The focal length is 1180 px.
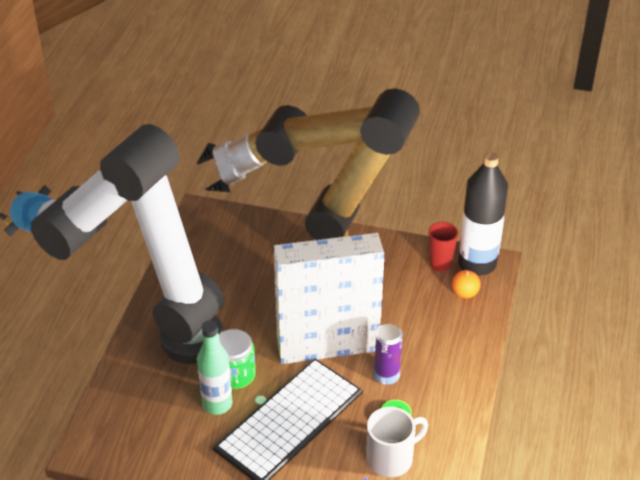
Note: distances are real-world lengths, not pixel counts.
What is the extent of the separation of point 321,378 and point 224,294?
33.0cm

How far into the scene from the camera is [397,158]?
394.7cm

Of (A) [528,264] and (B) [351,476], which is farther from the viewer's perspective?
(A) [528,264]

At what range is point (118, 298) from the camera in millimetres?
3484

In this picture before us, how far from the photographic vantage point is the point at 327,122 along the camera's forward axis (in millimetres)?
2367

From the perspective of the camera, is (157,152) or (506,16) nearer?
(157,152)

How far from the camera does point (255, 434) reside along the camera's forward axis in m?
2.299

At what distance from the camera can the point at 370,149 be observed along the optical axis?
2312 millimetres

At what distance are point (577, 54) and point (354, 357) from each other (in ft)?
7.577

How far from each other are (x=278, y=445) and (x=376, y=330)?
0.298 meters

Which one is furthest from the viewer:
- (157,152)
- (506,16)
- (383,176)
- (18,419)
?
(506,16)

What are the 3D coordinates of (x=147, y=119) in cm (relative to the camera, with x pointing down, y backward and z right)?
(-42.0, -409.8, -60.1)

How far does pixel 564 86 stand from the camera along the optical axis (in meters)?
4.236

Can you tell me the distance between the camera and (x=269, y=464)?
2249mm

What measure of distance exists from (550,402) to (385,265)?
82.5cm

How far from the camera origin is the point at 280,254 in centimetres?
227.0

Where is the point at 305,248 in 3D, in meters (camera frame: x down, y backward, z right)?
(0.016, -2.282, -0.028)
